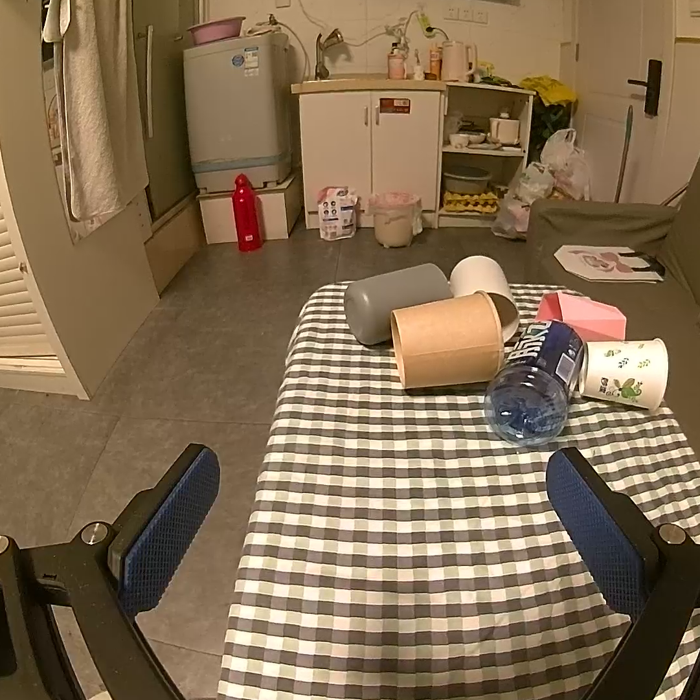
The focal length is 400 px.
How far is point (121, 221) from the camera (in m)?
1.18
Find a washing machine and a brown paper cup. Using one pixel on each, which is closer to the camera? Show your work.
Washing machine: at (236, 81), depth ≈ 149.5 cm
Brown paper cup: at (448, 340), depth ≈ 33.1 cm
Comparison: 33.1 < 149.5
Closer to the camera: brown paper cup
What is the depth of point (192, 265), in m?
1.77
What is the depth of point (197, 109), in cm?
156.4
